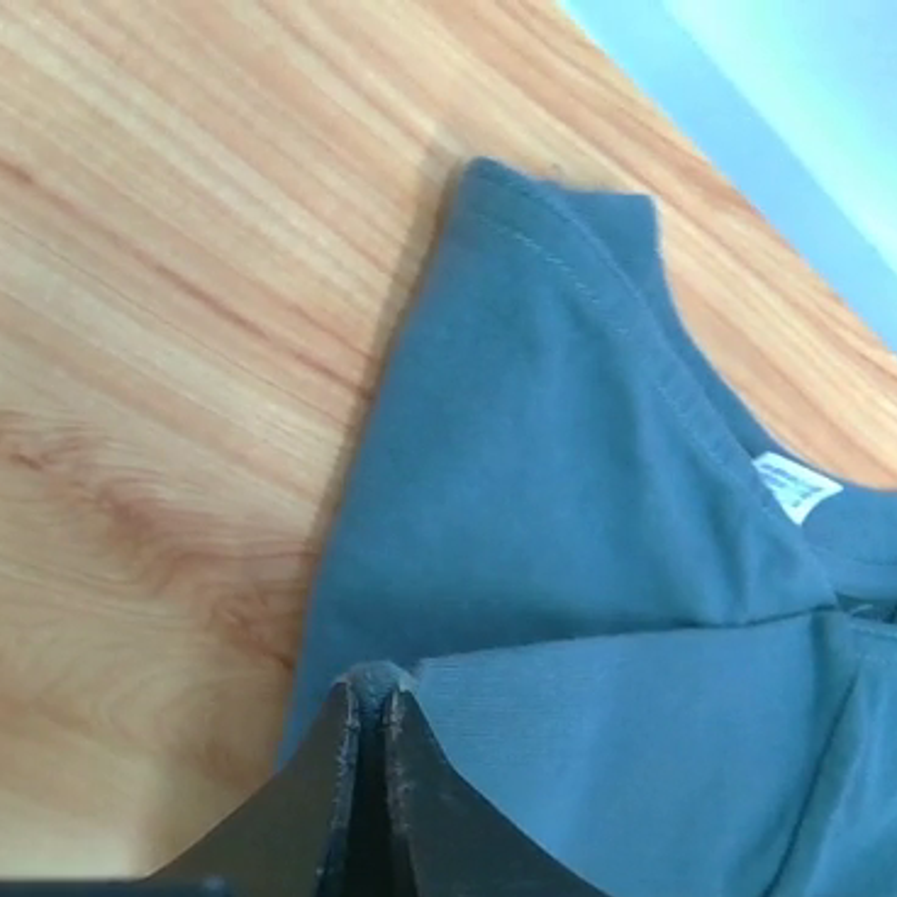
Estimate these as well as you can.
Query: how much further forward from the jaw tips to the grey cloth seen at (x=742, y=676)
(a) 5.5 cm
(b) 3.8 cm
Result: a
Query: How far do I shift left or right to line up with the grey cloth?
(a) right: 9.0 cm
(b) left: 9.0 cm
Result: a
